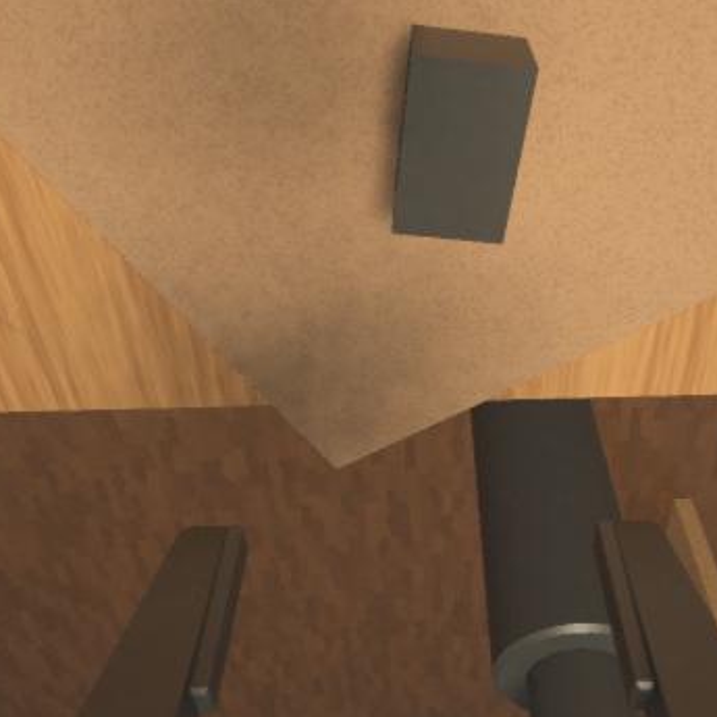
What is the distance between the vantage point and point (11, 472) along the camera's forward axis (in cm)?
163.4

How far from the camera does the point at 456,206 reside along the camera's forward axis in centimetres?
17.9

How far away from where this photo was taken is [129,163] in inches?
7.96

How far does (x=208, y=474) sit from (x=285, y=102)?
147.8 cm

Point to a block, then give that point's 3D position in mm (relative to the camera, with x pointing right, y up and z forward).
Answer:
(462, 134), at (23, 50, 167)

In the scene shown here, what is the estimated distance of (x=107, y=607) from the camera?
1919 mm

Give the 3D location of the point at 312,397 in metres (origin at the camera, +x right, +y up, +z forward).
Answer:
(-0.014, -0.012, 0.251)

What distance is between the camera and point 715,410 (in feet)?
4.674

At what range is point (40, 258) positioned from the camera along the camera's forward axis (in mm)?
290

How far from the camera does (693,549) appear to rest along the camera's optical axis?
148.0 cm

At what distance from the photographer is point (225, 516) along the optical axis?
5.540 ft

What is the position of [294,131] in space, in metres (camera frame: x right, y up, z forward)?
(-0.016, 0.057, 0.193)

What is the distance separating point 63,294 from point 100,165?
0.109m

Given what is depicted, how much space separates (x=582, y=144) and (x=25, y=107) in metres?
0.139
